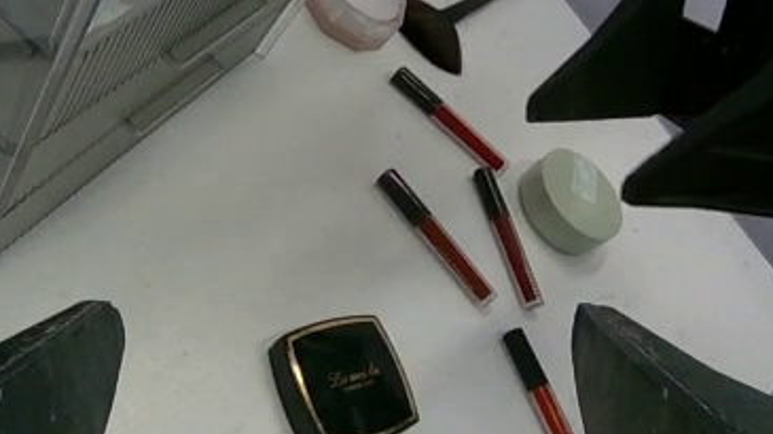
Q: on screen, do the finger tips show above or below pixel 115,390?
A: Above.
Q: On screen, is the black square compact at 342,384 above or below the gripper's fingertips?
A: Below.
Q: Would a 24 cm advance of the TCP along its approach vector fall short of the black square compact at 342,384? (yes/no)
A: No.
